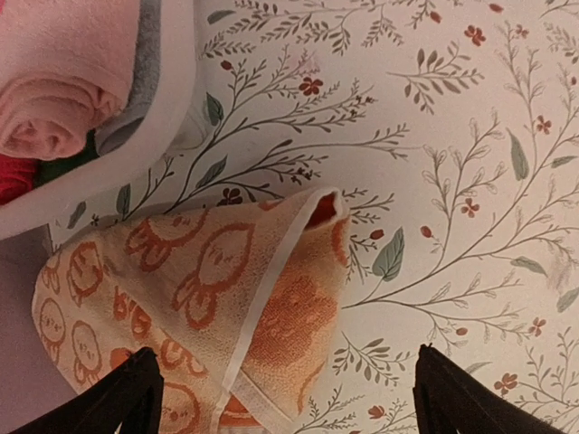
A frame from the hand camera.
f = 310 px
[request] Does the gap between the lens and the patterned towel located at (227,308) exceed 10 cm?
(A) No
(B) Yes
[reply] (B) Yes
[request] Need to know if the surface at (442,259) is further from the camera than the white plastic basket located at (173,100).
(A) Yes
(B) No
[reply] (A) Yes
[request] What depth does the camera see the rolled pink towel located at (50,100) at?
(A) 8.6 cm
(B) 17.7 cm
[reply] (A) 8.6 cm
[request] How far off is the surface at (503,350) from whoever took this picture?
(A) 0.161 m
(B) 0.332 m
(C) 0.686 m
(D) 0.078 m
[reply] (A) 0.161 m
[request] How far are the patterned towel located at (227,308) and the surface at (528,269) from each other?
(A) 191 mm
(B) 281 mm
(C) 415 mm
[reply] (A) 191 mm
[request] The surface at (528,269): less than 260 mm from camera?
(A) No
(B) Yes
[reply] (B) Yes
